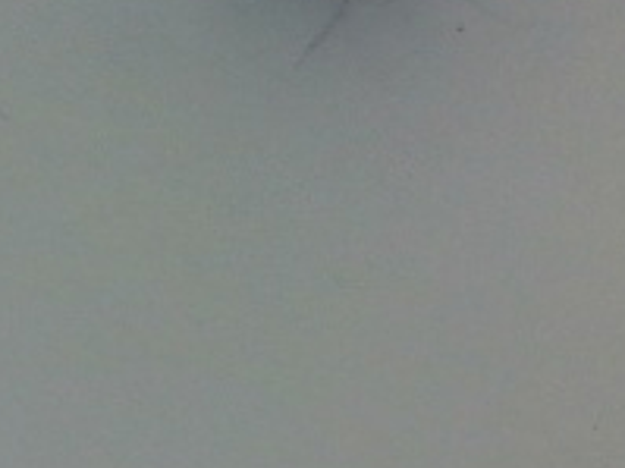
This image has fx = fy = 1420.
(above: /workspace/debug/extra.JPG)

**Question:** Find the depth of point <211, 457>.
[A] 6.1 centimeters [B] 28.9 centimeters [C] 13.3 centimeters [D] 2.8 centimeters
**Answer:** [B] 28.9 centimeters

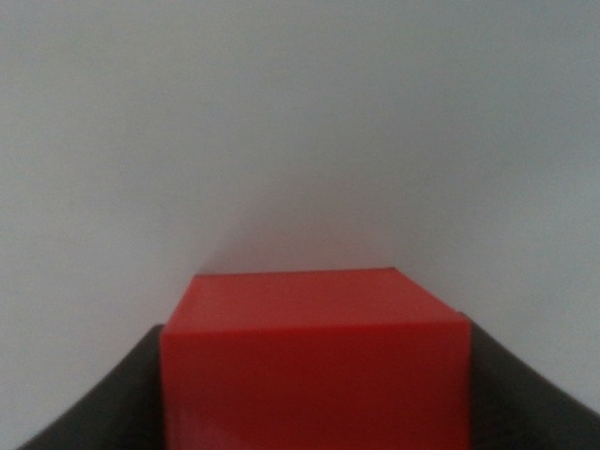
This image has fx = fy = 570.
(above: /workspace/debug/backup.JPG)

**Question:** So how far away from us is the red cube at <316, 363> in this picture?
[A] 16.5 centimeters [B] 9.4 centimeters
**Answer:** [B] 9.4 centimeters

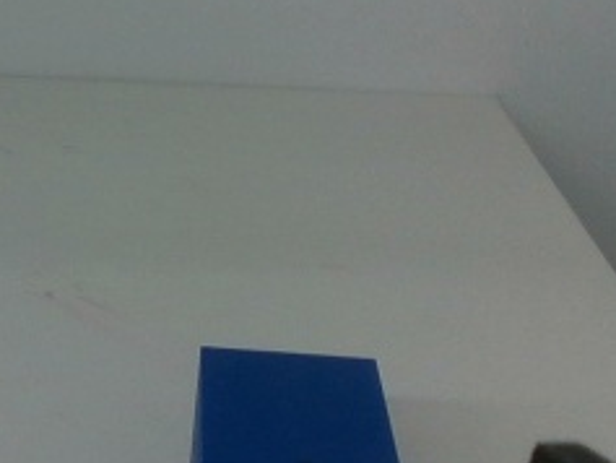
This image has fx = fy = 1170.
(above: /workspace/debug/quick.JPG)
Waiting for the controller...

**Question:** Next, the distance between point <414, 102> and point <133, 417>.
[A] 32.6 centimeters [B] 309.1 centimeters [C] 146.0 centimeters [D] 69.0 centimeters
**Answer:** [A] 32.6 centimeters

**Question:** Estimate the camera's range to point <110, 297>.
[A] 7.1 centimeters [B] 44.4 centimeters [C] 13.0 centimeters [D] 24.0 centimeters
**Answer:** [B] 44.4 centimeters

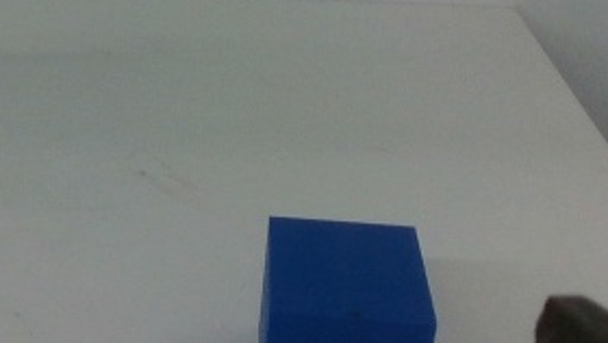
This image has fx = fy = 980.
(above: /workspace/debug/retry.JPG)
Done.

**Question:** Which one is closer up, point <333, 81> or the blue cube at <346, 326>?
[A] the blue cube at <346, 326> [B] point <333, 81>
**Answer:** [A] the blue cube at <346, 326>

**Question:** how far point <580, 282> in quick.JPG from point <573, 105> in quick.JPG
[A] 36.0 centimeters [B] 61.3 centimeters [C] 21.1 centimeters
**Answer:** [C] 21.1 centimeters

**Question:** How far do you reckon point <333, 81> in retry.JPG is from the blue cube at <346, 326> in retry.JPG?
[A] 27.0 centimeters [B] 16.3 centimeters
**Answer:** [A] 27.0 centimeters

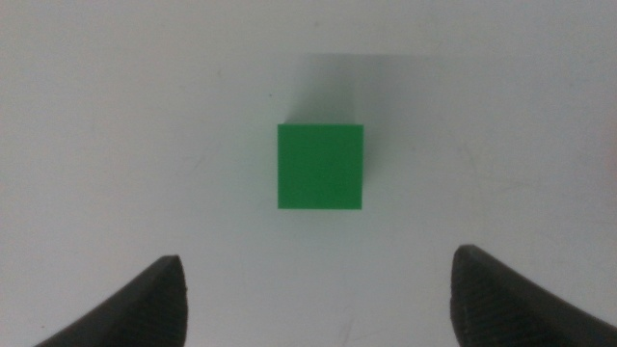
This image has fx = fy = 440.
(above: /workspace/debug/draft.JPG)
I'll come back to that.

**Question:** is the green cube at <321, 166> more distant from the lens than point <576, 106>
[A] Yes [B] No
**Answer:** [B] No

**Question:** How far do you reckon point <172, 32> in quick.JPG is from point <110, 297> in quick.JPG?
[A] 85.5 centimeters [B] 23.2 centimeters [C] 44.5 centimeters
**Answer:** [B] 23.2 centimeters

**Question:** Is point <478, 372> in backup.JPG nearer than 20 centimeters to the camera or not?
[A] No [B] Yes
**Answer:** [B] Yes

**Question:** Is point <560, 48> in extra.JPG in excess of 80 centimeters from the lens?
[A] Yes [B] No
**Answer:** [B] No

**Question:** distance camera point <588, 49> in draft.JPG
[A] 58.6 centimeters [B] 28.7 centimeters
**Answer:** [B] 28.7 centimeters

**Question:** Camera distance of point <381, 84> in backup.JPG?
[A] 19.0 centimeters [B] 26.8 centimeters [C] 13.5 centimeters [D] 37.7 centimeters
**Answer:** [C] 13.5 centimeters

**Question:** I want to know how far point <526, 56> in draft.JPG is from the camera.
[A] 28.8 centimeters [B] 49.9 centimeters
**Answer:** [A] 28.8 centimeters

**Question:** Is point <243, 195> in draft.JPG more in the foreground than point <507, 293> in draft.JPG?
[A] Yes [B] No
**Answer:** [B] No

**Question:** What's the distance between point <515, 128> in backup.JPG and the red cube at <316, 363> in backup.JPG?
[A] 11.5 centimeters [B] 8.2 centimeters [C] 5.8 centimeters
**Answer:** [B] 8.2 centimeters

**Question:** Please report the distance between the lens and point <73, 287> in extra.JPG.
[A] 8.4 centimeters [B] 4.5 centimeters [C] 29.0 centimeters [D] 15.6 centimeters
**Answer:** [C] 29.0 centimeters

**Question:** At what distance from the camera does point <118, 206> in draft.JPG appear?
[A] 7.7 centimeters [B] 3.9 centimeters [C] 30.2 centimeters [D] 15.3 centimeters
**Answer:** [C] 30.2 centimeters

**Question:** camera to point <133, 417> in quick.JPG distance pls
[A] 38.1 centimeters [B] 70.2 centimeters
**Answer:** [A] 38.1 centimeters

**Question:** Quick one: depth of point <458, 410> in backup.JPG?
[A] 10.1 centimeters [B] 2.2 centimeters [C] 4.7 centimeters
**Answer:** [A] 10.1 centimeters

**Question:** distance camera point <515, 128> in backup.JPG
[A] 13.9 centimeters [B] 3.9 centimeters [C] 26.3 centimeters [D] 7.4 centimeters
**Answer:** [A] 13.9 centimeters

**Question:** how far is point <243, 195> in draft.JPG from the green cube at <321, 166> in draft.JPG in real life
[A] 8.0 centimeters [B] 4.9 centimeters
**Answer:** [A] 8.0 centimeters

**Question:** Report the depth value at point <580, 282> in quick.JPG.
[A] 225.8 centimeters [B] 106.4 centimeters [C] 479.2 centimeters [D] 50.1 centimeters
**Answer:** [D] 50.1 centimeters

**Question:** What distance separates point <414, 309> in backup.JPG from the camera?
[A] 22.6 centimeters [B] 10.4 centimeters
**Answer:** [B] 10.4 centimeters

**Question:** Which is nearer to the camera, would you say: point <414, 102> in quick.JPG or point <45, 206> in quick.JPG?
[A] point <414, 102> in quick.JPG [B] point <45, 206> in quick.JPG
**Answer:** [B] point <45, 206> in quick.JPG

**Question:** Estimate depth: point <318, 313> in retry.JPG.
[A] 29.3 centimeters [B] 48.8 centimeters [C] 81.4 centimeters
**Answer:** [A] 29.3 centimeters

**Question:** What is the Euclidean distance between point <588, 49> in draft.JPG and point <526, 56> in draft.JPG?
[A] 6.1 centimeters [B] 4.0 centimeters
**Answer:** [B] 4.0 centimeters

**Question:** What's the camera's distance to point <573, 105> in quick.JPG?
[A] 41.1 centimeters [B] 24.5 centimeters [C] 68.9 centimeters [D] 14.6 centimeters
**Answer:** [C] 68.9 centimeters

